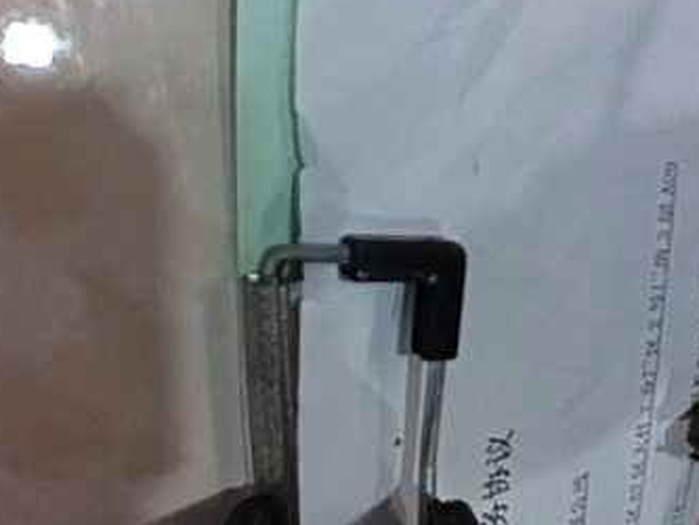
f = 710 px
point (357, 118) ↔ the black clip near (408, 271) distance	2.3 cm.
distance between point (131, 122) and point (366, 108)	3.2 cm.
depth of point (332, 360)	9.6 cm.
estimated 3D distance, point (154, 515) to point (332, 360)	3.4 cm.
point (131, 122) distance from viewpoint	8.7 cm.
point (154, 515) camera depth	9.5 cm.
